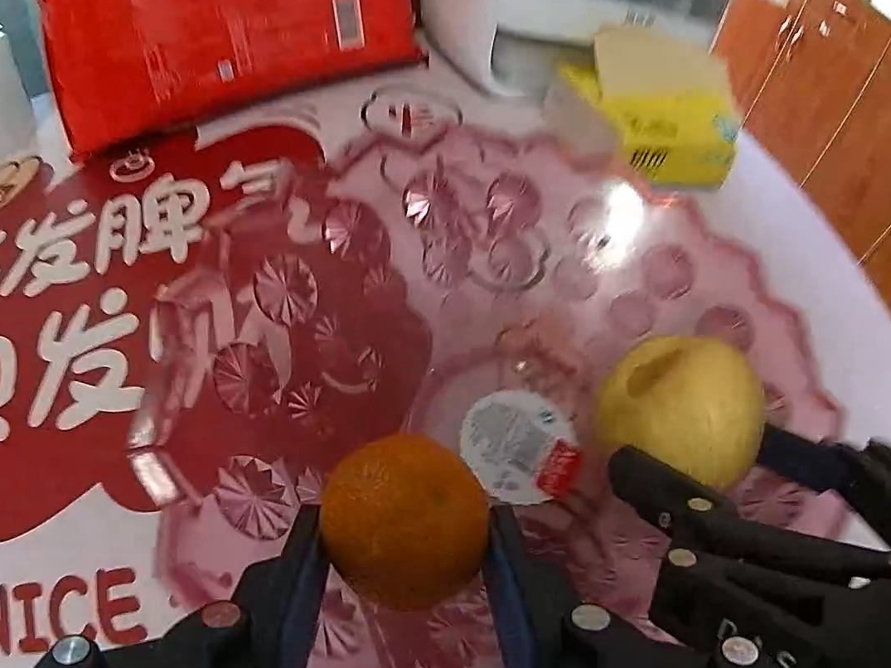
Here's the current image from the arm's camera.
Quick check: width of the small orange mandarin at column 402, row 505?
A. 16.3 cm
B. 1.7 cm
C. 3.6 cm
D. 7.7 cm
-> C.
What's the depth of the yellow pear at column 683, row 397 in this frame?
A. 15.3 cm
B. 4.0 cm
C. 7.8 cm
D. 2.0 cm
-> A.
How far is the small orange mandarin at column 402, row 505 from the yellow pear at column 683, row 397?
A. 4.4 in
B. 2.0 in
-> A.
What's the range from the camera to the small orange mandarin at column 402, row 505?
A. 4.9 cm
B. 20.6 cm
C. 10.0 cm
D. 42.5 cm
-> C.
